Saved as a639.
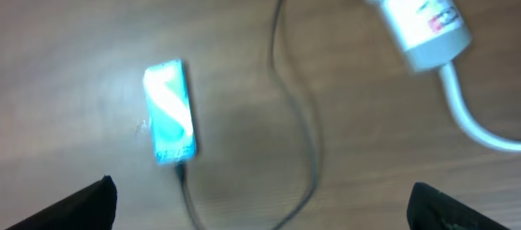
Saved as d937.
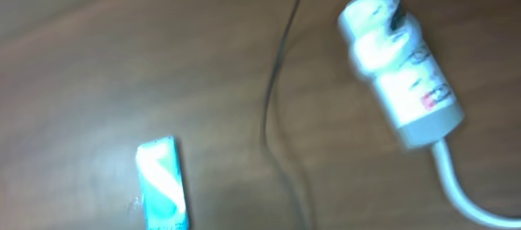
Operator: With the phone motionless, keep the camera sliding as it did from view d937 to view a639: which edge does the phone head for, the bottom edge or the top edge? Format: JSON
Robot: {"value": "the top edge"}
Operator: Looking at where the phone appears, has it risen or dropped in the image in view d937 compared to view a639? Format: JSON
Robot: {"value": "dropped"}
